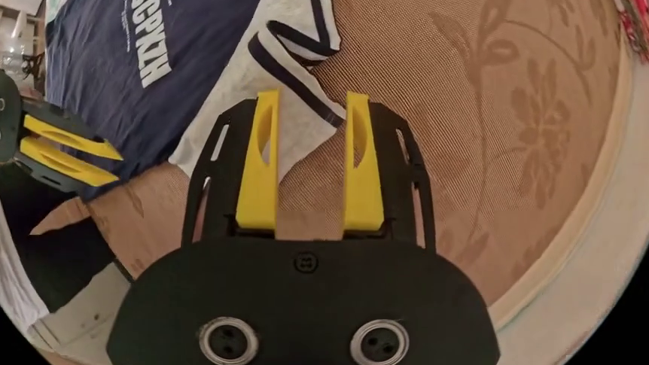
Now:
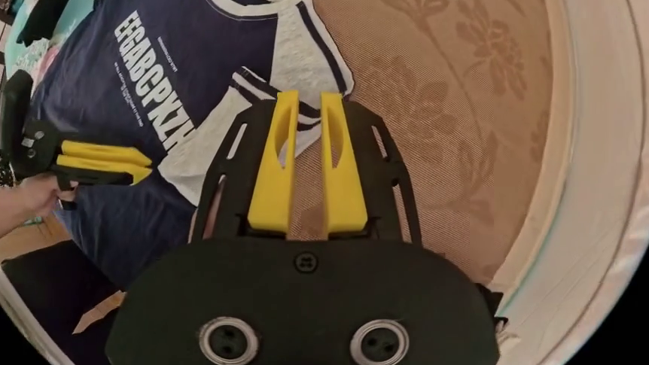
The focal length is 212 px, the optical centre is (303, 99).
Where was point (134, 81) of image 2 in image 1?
[133, 8]
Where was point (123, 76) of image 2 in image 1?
[127, 2]
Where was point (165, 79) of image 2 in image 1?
[159, 11]
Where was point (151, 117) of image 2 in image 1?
[138, 44]
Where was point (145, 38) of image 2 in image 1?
out of view
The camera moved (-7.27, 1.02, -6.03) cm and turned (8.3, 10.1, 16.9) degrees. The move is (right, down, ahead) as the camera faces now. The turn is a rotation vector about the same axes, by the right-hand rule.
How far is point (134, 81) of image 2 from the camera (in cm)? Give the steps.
Same point in image 1: (133, 8)
Lens distortion: too large to triangulate
Depth ≈ 28.6 cm
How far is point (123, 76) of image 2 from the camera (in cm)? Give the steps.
Same point in image 1: (127, 2)
Lens distortion: too large to triangulate
Depth ≈ 28.8 cm
